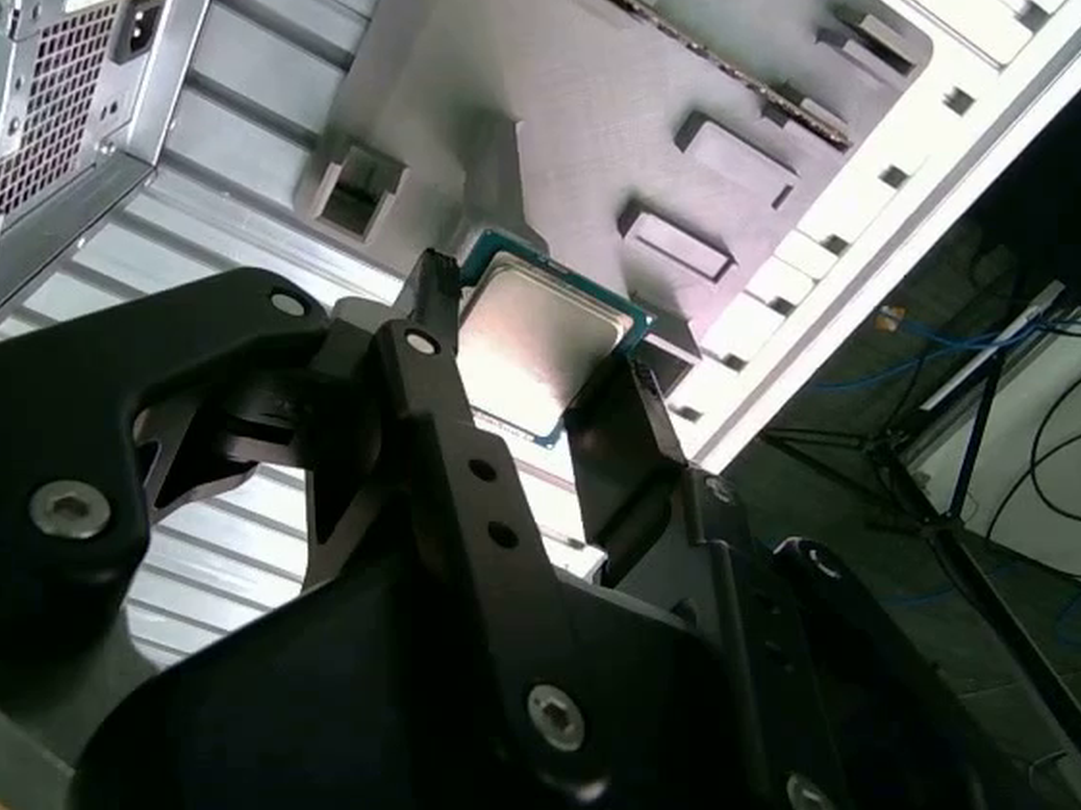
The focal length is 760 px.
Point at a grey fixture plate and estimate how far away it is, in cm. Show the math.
Position in the image: (479, 31)
Opposite edges: (357, 53), (844, 160)
Span in pixels = sqrt((844 - 357)**2 + (160 - 53)**2) = 499 px
Actual span ~ 22.5 cm
Distance from the camera = focal length * actual span / span in pixels = 760 * 22.5 / 499 = 34.3 cm
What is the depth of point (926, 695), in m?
0.095
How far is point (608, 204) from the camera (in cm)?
36.3
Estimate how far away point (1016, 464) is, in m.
1.379
